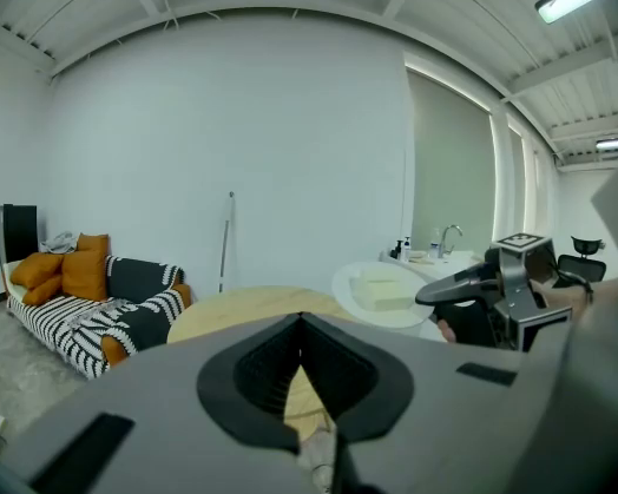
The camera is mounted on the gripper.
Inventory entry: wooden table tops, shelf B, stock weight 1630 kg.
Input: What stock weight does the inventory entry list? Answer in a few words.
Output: 1630 kg
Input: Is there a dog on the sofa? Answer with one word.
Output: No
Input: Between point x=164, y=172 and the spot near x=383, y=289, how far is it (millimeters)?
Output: roughly 1315 mm
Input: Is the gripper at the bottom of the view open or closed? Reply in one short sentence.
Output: The gripper is open.
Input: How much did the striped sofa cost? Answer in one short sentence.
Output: The photo can't show what the sofa cost.
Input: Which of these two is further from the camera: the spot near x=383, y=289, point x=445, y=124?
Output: point x=445, y=124
